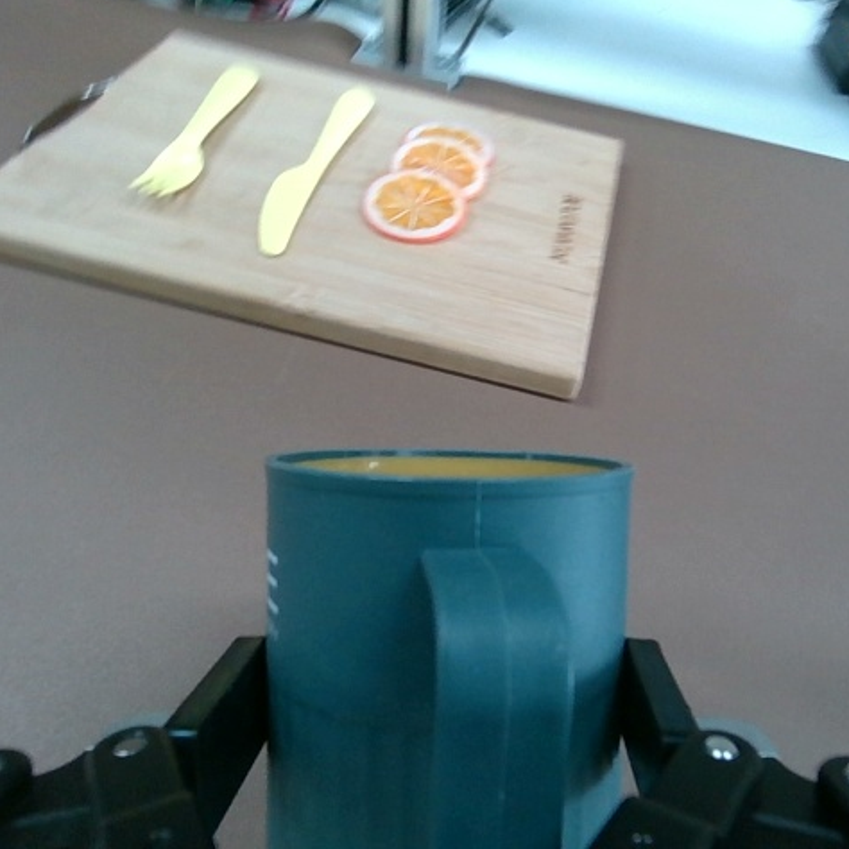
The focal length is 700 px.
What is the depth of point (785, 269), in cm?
43.6
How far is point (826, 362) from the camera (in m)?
0.387
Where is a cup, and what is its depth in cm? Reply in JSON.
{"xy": [450, 584], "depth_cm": 10.7}
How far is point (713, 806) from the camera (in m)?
0.095
